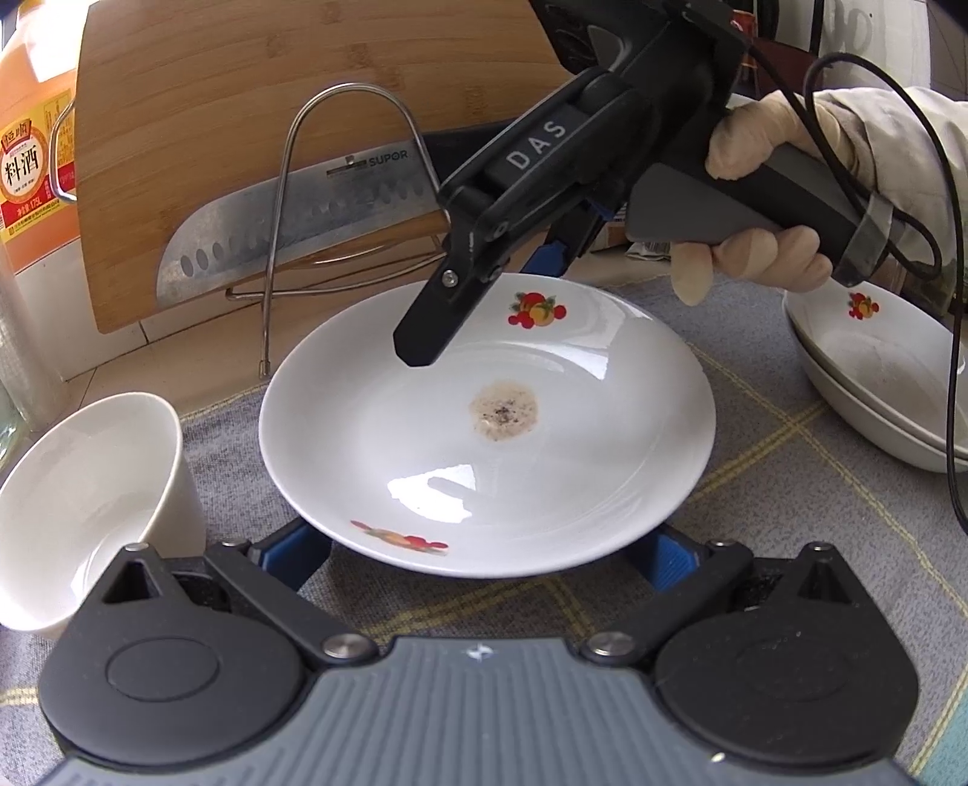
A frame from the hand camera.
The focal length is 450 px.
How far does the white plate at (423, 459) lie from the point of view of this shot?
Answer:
16.7 cm
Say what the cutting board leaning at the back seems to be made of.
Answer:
Wood or bamboo
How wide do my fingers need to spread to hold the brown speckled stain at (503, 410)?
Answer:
2.8 cm
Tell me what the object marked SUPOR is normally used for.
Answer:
Cutting and chopping food
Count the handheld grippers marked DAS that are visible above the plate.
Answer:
One
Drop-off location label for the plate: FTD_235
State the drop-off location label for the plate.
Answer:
The drop-off location label for the plate is FTD_235.
